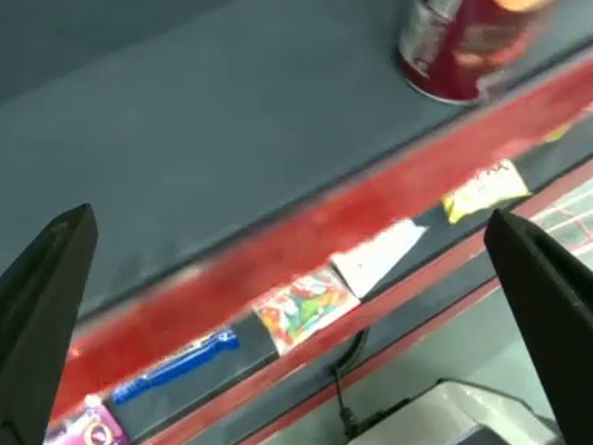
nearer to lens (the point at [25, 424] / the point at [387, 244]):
The point at [25, 424]
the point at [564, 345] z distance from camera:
10 cm
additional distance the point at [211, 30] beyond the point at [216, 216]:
6 cm
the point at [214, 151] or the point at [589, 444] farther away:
The point at [214, 151]
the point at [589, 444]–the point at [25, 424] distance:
10 cm
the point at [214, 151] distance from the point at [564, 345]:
20 cm
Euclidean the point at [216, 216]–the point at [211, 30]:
13 cm
